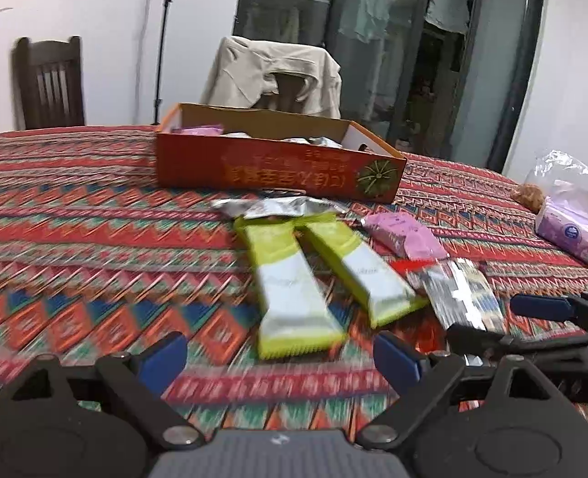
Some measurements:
[request] distance camera pixel (425, 66)
[centimeters] Answer in JSON.
[reply] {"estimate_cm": 292.6}
[request] Estimate how far from the lens pixel (396, 62) is. [centimeters] Answer in JSON.
[reply] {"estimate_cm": 216.1}
[request] How far is pixel (425, 66) from pixel (255, 289) (centimeters)? Answer in JSON.
[reply] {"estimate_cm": 348.6}
